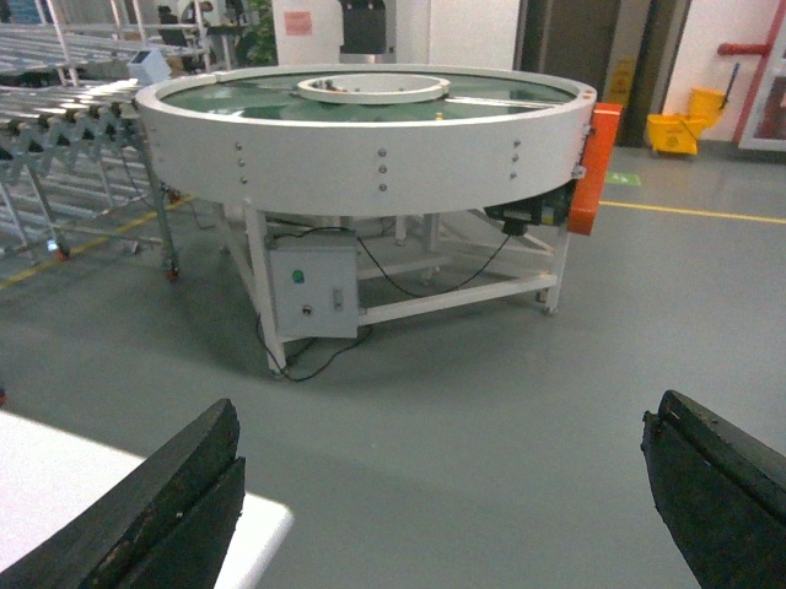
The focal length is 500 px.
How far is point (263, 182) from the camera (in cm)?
134.0
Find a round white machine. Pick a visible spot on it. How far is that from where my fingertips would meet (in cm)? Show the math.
Where the fingertips would meet: at (447, 419), depth ≈ 10.0 cm
Round white machine: at (381, 150), depth ≈ 127.1 cm
Ahead = object depth - fingertip depth = 127.1 - 10.0 = 117.1 cm
Right of the fingertips ≈ -6.7 cm
Down from the fingertips ≈ -42.3 cm
Straight-line distance = √(ahead² + right² + down²) = √(117.1² + (-6.7)² + (-42.3)²) = 124.7 cm
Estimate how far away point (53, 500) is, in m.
0.383
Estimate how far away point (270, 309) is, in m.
1.576
